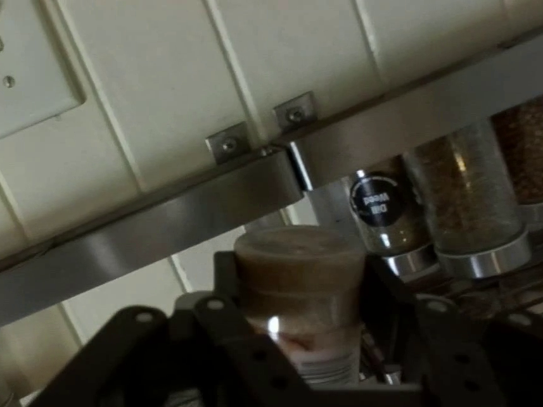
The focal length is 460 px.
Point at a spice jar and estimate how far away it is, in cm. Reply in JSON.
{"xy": [456, 168], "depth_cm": 22.7}
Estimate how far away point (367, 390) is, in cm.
9.5
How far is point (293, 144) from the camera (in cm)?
22.0
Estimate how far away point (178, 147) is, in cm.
29.7
